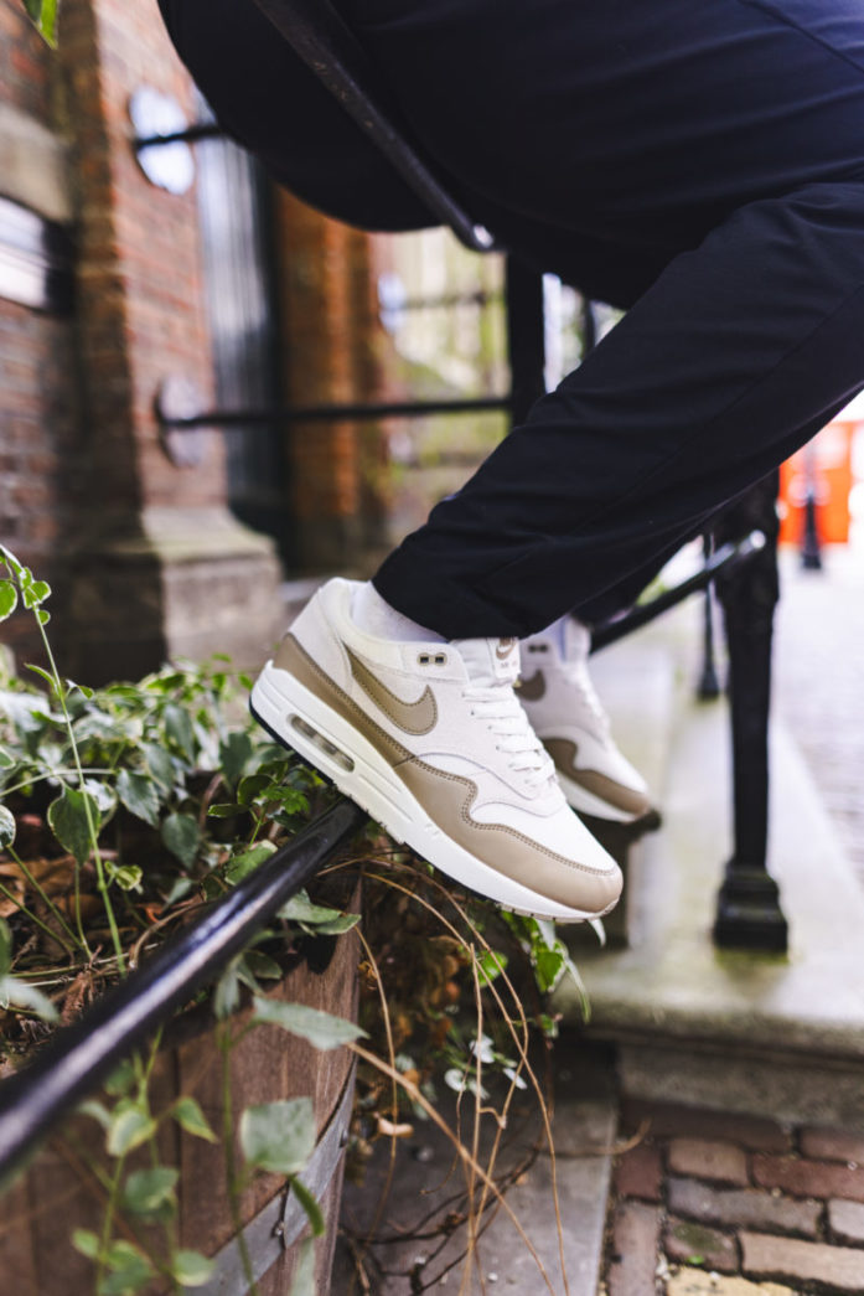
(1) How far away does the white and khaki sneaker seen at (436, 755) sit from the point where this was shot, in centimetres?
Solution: The white and khaki sneaker seen at (436, 755) sits about 81 centimetres away.
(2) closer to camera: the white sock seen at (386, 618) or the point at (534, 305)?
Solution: It looks like the white sock seen at (386, 618) is nearer.
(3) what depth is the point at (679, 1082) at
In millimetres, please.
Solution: Depth: 1117 millimetres.
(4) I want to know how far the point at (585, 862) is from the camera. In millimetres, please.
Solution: Somewhere near 798 millimetres.
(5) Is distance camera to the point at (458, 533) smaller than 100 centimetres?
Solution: yep
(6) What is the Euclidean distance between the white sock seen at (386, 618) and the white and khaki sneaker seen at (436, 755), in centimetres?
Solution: Estimated: 9 centimetres.
